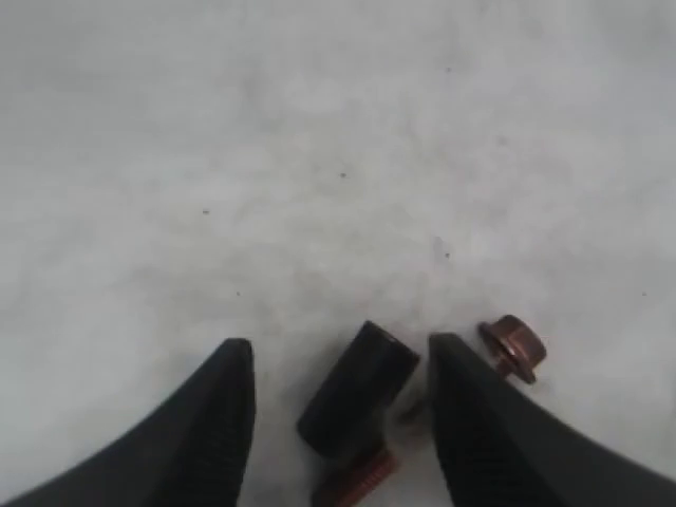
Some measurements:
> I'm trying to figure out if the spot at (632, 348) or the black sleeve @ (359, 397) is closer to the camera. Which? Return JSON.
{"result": "black sleeve @ (359, 397)"}
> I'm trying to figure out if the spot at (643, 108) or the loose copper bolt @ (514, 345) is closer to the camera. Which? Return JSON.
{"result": "loose copper bolt @ (514, 345)"}
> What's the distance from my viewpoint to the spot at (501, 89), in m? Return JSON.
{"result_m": 0.161}
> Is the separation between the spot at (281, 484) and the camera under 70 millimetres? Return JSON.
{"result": false}
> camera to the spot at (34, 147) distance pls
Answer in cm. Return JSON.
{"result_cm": 14.1}
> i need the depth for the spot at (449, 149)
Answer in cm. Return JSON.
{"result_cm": 15.7}
